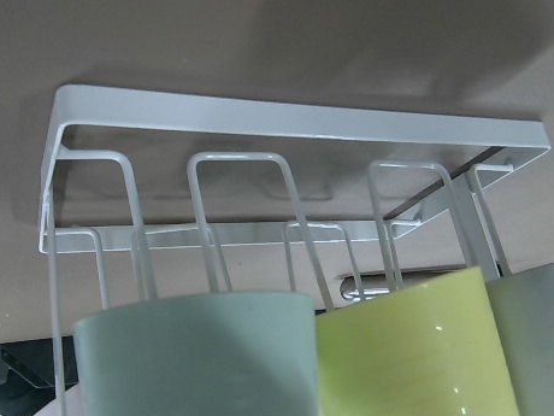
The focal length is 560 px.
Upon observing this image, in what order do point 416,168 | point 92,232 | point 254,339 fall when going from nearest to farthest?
point 254,339, point 92,232, point 416,168

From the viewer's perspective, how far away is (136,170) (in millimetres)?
244

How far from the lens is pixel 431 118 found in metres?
0.24

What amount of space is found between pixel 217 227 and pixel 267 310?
0.598 feet

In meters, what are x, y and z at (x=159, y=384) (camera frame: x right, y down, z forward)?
(-0.029, 0.044, 0.138)

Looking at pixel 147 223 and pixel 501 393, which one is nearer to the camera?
pixel 501 393

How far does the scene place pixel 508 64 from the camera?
218mm

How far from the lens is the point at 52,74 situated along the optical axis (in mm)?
172

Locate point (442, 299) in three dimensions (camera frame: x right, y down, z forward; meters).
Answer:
(0.052, 0.029, 0.178)

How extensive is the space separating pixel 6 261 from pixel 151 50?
208 mm

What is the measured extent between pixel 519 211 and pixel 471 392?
0.29 m

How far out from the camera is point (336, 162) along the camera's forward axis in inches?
10.81

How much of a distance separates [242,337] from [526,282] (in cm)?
11.9

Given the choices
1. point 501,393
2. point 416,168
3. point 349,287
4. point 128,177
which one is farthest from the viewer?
point 349,287

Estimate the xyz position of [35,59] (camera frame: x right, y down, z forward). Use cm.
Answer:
(-7.1, -4.4, 16.5)

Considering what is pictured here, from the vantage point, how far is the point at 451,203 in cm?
32.3

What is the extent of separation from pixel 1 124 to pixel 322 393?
0.470ft

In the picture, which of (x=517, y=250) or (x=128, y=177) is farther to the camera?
(x=517, y=250)

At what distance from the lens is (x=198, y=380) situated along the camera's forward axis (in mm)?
138

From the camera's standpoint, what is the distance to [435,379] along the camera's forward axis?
17.3cm

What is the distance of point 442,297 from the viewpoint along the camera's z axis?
0.583ft

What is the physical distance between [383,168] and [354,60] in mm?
106
